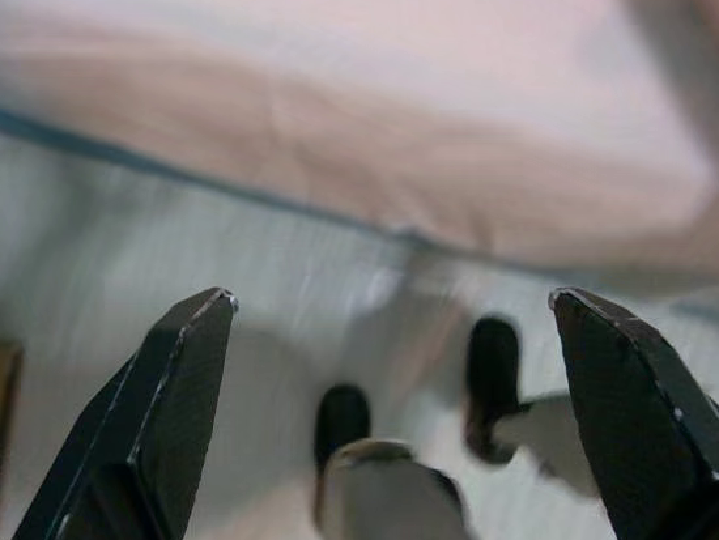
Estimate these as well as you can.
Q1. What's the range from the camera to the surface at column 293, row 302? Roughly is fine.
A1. 66 centimetres

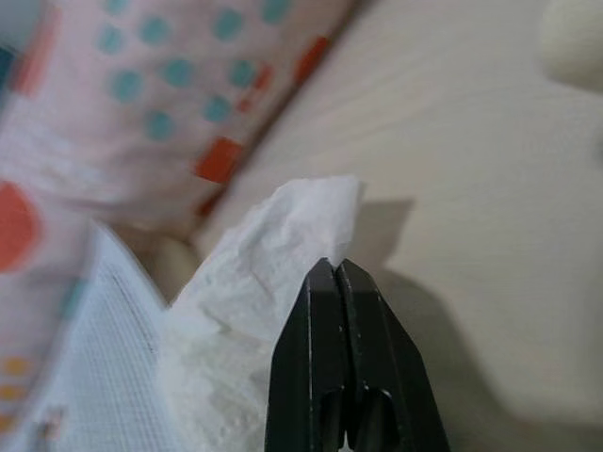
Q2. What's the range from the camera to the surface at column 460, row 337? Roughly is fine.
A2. 10 centimetres

